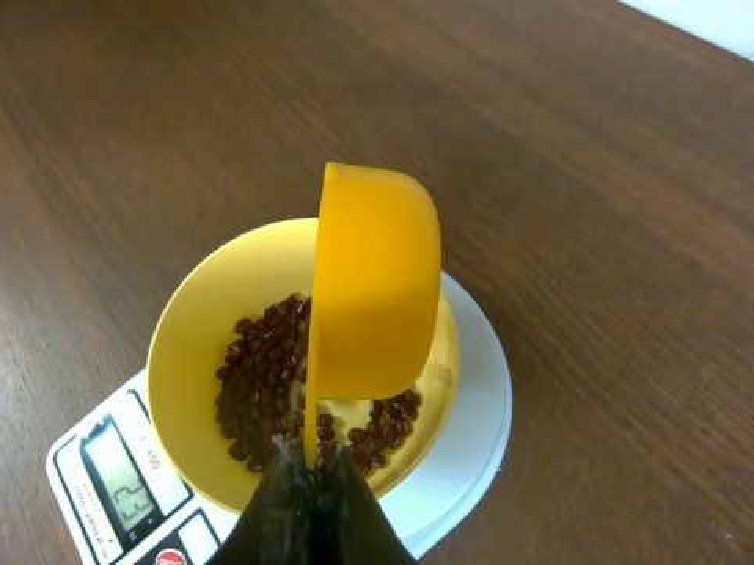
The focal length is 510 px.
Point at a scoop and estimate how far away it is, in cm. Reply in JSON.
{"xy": [376, 289], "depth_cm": 11.3}
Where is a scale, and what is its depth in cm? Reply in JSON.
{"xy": [142, 520], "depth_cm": 23.7}
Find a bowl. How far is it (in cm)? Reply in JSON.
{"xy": [259, 267], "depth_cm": 23.5}
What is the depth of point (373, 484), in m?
0.192
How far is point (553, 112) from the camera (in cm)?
33.7
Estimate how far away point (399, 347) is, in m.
0.117
